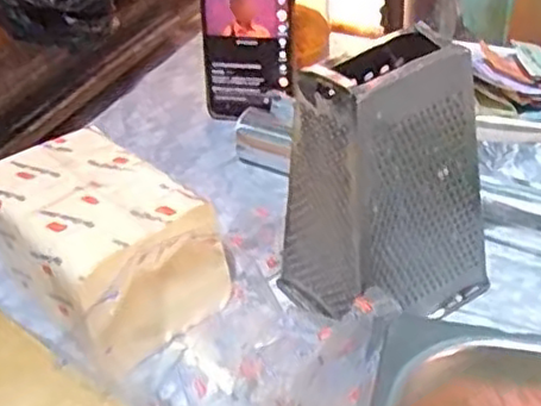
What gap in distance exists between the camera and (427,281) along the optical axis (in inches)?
17.16

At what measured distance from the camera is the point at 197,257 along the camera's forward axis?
441mm

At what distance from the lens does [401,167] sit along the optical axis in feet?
1.227

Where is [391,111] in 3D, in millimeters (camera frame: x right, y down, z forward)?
(60, -46, 356)

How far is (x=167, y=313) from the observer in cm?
44.1

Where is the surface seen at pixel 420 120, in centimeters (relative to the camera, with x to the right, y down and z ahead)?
(7.7, -4.3, 37.0)

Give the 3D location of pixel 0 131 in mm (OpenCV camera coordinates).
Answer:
(-201, -54, 561)

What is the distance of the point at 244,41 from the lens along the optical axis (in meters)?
0.610

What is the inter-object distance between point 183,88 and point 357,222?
35.0 cm

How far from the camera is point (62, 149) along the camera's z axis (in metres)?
0.484

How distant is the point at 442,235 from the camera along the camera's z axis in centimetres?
42.1

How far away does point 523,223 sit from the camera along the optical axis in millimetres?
476

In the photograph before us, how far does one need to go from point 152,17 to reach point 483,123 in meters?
0.336

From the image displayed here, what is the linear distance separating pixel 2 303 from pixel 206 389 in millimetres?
161

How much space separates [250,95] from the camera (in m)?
0.625

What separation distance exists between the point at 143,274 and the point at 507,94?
0.975ft

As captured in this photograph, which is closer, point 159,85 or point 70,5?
point 70,5

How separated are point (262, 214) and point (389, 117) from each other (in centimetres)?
18.0

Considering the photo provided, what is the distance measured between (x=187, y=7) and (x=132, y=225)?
394 mm
